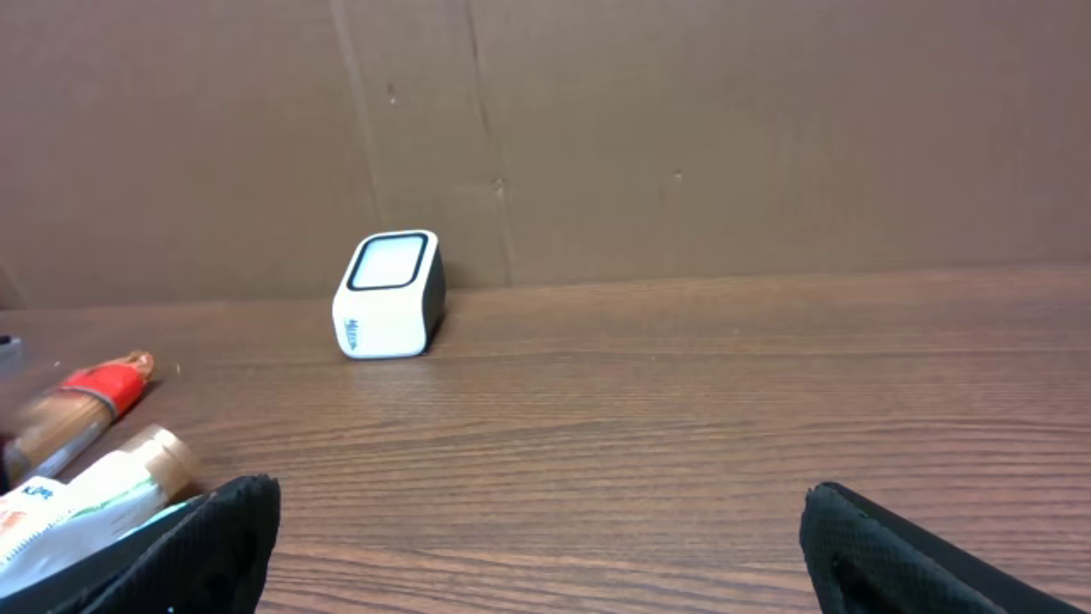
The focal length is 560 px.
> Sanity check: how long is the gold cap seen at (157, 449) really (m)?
It measures roughly 0.046 m.
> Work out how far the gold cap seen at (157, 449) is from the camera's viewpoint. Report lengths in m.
About 0.353 m.
